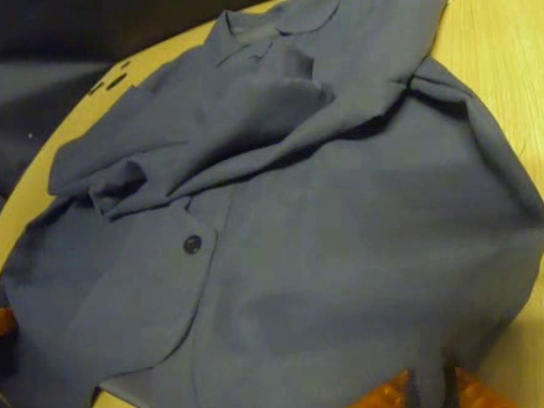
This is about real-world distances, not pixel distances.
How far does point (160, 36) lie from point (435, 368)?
841 mm

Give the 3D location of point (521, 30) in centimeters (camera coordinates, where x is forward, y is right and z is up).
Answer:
(26.1, 19.7, 17.5)

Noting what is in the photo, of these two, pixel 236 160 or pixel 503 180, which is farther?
pixel 236 160

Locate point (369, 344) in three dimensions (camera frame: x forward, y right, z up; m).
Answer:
(0.156, 0.038, -0.068)

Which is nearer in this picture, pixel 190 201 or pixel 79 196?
pixel 190 201

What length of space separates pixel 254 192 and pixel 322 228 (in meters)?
0.06

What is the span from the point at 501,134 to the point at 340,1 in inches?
14.90

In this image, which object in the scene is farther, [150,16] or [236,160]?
[150,16]

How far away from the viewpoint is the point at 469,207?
17.2 cm

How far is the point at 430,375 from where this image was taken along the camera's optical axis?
0.13 metres

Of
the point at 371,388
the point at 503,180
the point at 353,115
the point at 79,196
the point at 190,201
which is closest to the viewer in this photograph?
the point at 371,388

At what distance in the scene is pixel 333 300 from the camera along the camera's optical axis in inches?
6.96

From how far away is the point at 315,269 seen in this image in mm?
194

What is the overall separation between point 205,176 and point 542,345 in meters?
0.23

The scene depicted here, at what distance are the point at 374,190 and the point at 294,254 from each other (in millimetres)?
58

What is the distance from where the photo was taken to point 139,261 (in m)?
0.27

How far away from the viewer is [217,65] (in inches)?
18.72

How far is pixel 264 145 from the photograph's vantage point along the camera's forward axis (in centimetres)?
26.0

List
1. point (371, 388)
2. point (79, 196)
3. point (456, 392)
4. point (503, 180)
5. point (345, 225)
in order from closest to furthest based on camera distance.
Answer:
point (456, 392) → point (371, 388) → point (503, 180) → point (345, 225) → point (79, 196)

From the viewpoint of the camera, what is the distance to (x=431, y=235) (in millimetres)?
173

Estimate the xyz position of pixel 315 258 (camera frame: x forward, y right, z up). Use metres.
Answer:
(0.198, 0.021, -0.031)

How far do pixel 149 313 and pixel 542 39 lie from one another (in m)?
0.36

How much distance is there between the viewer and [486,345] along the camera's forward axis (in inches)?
5.22
